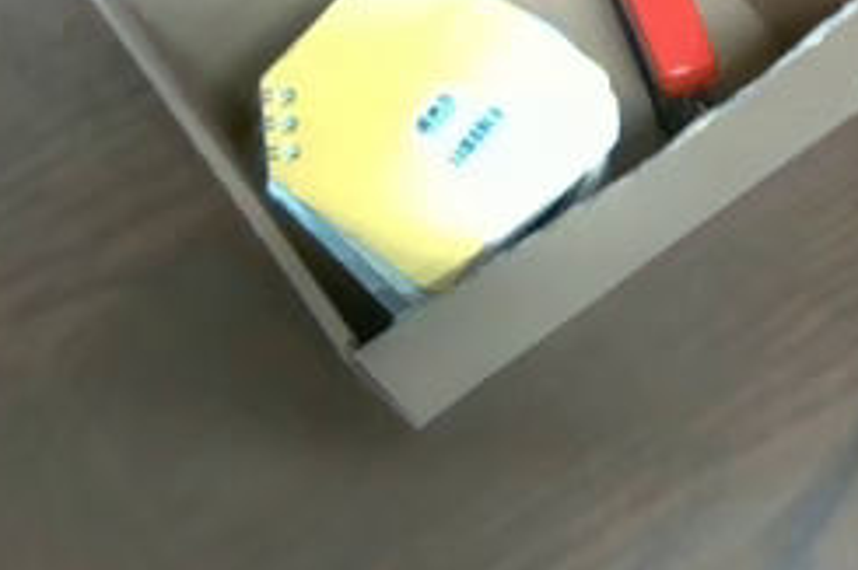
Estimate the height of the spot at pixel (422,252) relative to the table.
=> It's 92 mm up.
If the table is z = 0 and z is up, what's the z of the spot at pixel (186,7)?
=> It's 68 mm up.
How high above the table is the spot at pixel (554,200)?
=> It's 96 mm up.
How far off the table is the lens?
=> The camera is at 371 mm.
